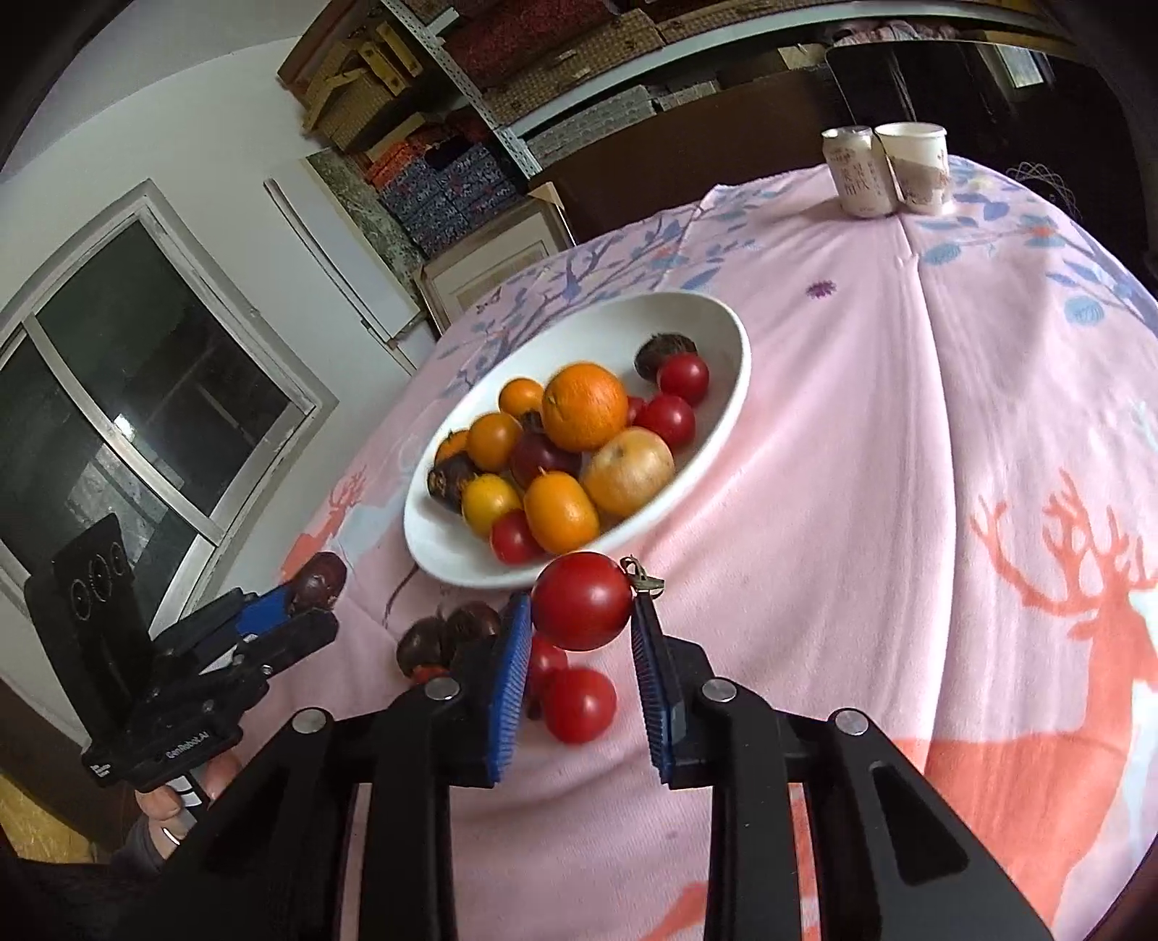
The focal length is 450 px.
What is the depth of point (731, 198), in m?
0.483
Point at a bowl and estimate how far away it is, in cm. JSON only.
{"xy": [724, 339], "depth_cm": 24.6}
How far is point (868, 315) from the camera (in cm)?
22.9
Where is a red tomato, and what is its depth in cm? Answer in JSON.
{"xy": [580, 598], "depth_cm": 11.8}
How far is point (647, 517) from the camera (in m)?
0.181
